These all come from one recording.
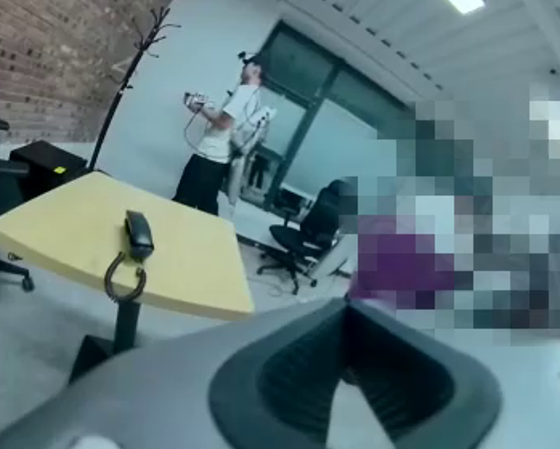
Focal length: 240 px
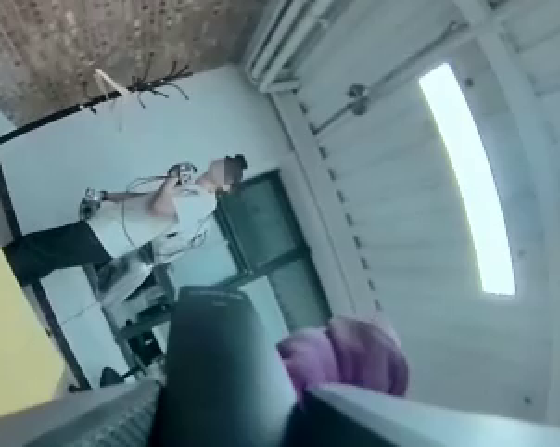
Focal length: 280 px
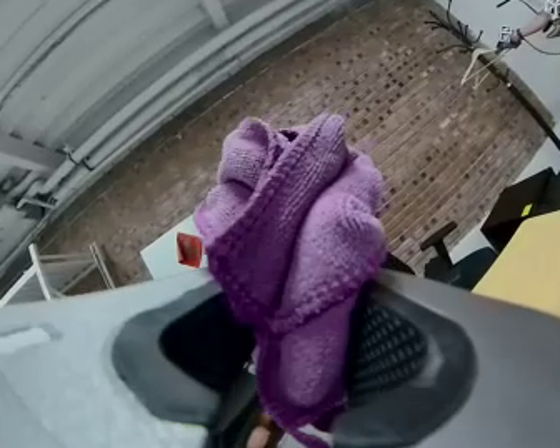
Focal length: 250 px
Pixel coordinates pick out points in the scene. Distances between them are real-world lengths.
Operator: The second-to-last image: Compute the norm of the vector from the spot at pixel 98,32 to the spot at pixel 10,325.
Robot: Roughly 1.9 metres.
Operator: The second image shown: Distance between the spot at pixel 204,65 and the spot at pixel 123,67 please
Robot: Roughly 0.8 metres.
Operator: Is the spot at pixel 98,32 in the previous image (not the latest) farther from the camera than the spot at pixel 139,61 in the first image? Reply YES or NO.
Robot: NO.
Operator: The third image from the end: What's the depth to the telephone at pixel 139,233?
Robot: Roughly 0.5 metres.
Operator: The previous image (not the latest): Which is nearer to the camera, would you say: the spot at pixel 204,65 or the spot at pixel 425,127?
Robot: The spot at pixel 425,127.
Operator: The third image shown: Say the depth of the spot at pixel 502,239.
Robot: Roughly 1.1 metres.
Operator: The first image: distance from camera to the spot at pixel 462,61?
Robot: Roughly 1.6 metres.
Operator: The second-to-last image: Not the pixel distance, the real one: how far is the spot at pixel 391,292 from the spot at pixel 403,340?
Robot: Roughly 0.5 metres.
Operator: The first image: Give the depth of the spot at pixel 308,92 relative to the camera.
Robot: Roughly 2.7 metres.
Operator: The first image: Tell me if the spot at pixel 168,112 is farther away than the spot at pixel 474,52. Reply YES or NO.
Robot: YES.
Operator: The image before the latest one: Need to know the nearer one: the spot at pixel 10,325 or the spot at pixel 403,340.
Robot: The spot at pixel 10,325.
